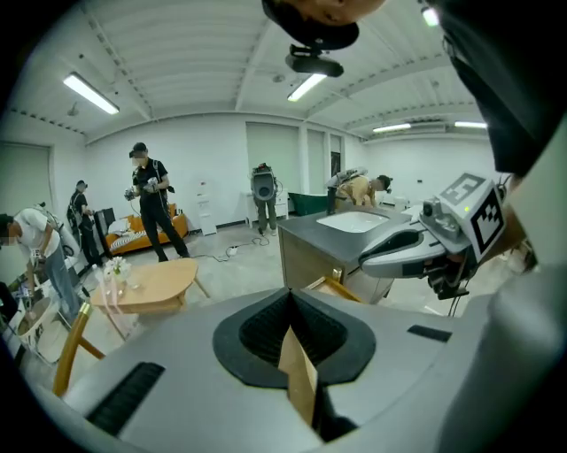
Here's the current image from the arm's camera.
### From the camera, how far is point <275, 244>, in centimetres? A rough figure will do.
Point <275, 244> sits about 213 cm away.

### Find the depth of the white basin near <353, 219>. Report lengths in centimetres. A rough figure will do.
That's 78 cm.

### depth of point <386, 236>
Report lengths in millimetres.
It's 177 mm away.

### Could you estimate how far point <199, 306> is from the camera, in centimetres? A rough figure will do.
Close to 99 cm.

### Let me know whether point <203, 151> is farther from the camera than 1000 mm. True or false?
True.

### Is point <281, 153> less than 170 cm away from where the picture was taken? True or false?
False.

